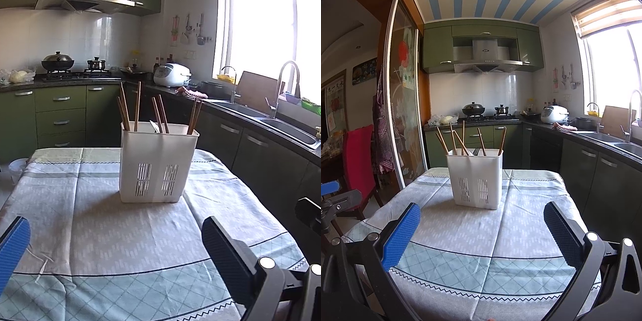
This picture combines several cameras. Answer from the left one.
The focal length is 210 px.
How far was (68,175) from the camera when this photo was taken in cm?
47.3

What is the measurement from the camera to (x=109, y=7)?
5.457 feet

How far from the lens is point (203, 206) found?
0.452 metres

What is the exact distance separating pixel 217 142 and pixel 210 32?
116.1 centimetres

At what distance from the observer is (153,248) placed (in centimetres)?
32.8

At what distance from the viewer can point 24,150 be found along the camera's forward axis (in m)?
1.567

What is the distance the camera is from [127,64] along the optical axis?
2.371 metres

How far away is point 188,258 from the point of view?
0.318 meters

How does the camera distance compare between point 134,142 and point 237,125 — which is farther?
point 237,125

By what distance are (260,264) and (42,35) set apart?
2.381 metres

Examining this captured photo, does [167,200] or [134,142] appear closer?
[134,142]

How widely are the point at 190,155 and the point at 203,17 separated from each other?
186.5 centimetres

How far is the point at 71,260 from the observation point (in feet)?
0.878

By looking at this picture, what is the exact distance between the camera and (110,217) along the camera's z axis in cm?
37.4

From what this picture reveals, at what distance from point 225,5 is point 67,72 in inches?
66.08

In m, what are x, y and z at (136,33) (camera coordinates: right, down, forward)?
(-0.220, -1.582, 2.271)

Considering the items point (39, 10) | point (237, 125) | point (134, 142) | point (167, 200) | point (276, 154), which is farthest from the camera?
point (39, 10)

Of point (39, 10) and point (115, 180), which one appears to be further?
point (39, 10)

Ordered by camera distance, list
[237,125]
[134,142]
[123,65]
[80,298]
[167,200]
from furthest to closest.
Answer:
[123,65]
[237,125]
[167,200]
[134,142]
[80,298]

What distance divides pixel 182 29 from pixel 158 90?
927 millimetres

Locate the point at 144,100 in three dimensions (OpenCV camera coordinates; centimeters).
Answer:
(-12.4, -50.0, 170.0)

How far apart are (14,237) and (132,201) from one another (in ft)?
1.139

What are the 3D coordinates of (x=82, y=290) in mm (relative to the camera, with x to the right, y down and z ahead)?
(-96, 178, 228)
